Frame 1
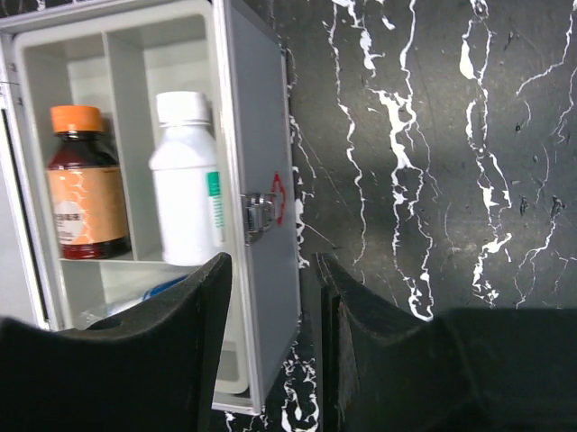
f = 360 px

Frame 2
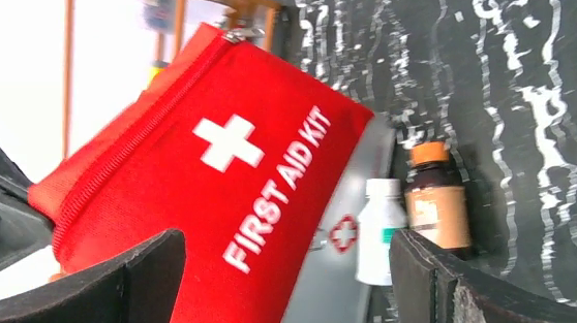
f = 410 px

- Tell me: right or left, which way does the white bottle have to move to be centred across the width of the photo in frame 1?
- right
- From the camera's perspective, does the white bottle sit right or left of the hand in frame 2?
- right
